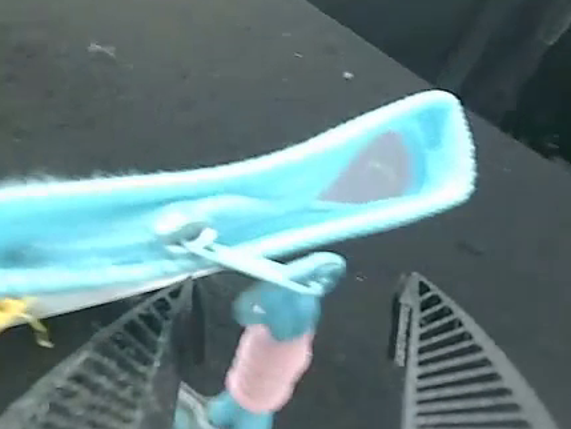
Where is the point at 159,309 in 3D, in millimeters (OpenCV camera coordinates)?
(-25, 19, 120)

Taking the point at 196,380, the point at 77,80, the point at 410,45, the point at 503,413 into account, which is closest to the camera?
the point at 503,413

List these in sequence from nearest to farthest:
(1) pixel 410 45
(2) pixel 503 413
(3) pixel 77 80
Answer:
(2) pixel 503 413
(3) pixel 77 80
(1) pixel 410 45

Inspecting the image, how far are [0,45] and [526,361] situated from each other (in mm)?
369

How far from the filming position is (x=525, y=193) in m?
0.41

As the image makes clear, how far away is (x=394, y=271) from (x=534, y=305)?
0.09 meters

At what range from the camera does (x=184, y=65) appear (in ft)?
1.36

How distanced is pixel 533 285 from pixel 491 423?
0.30 m

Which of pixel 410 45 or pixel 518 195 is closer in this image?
pixel 518 195

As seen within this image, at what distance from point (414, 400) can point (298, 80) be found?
36.1 cm

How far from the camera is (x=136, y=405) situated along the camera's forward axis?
9.1 centimetres

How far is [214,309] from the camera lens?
298 mm

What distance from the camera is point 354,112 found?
428mm

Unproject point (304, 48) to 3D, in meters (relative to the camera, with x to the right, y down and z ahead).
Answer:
(0.014, -0.129, 0.462)

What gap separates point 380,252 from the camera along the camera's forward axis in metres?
0.35

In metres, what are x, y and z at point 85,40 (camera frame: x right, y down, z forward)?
(-0.137, -0.119, 0.406)

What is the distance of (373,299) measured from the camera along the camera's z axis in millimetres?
328

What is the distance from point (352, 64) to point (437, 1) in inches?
15.74

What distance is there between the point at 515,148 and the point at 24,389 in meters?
0.36

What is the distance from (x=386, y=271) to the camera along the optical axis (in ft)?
1.12

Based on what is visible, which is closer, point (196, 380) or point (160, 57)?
point (196, 380)

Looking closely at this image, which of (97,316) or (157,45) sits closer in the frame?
(97,316)

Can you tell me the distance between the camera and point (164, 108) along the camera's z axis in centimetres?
38.3
